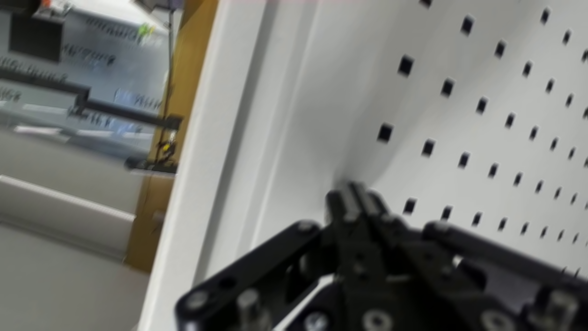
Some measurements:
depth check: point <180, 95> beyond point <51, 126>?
no
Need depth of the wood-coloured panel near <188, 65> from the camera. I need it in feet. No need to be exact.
9 feet, roughly.
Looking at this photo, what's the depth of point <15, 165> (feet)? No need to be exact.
I'd estimate 10 feet.
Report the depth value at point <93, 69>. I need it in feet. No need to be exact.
Looks like 11 feet.
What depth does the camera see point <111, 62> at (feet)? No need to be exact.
10 feet or so.
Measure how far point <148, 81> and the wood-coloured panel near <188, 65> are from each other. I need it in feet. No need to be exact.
It comes to 2 feet.
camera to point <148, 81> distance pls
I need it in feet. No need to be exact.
About 11 feet from the camera.
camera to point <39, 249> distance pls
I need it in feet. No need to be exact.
I'd estimate 9 feet.
